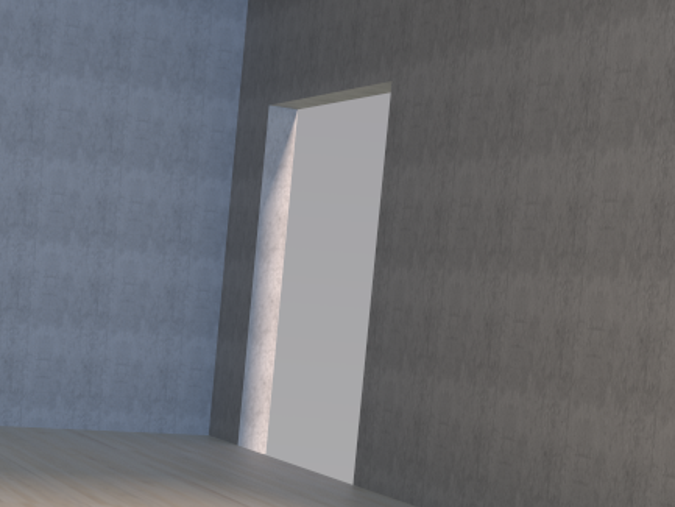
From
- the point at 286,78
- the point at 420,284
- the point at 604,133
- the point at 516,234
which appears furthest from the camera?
the point at 286,78

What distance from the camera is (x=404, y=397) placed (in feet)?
22.0

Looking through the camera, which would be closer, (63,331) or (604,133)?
(604,133)

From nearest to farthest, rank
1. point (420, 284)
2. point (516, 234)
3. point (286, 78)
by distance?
point (516, 234)
point (420, 284)
point (286, 78)

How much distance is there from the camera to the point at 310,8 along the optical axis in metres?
8.00

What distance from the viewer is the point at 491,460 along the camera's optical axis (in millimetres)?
6026

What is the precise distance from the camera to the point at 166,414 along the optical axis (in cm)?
857

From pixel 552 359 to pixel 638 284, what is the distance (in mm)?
566

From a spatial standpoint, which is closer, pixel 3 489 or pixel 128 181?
pixel 3 489

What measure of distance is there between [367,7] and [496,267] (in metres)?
1.93

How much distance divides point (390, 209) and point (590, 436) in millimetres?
1918

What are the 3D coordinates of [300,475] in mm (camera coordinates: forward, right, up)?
(7220, -195, -1162)

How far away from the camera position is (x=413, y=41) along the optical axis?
22.9 feet

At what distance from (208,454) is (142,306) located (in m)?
1.23

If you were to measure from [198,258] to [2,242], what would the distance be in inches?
49.8

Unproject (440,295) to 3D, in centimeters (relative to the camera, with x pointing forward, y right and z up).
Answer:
(651, 47, -20)

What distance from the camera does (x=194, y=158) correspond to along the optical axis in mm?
8637

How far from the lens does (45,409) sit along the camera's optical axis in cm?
820

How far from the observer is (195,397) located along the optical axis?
8665 mm

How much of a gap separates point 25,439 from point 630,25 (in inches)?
157

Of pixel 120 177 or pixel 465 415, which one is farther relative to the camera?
pixel 120 177

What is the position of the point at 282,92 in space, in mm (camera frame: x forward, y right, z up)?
(8221, -326, 940)

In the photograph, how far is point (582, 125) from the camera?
18.8 feet
